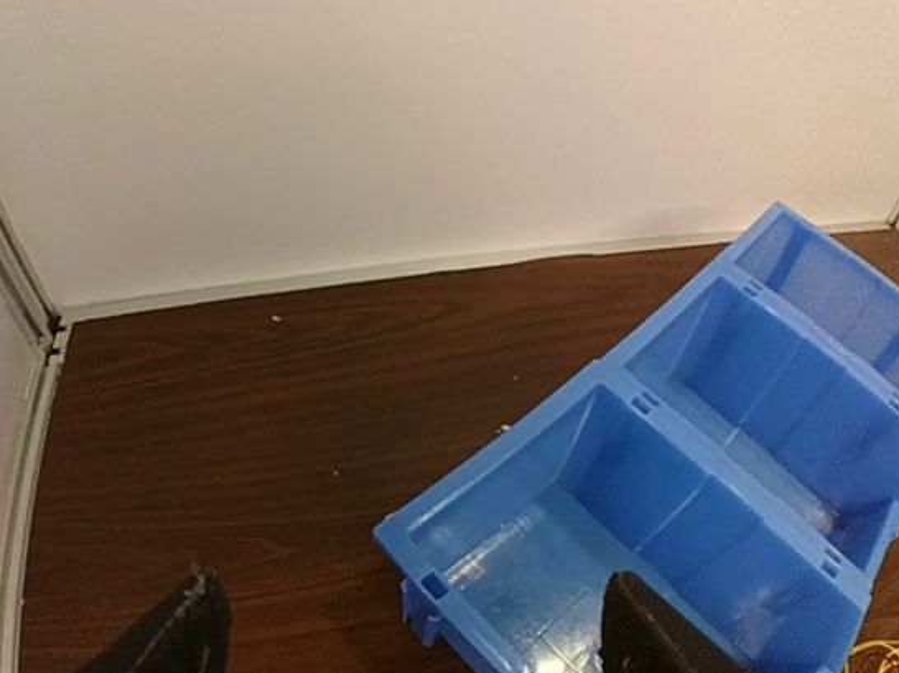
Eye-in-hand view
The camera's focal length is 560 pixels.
The gripper needs to line up with the blue bin at [712, 501]; what side-to-side move does that take? No need to be exact. Write numbers in words. Answer: Fifteen centimetres right.
What is the forward (approach-axis) distance from the jaw tips to the blue bin at [712, 501]? No need to be exact. Write numbers in words. Answer: Twelve centimetres.
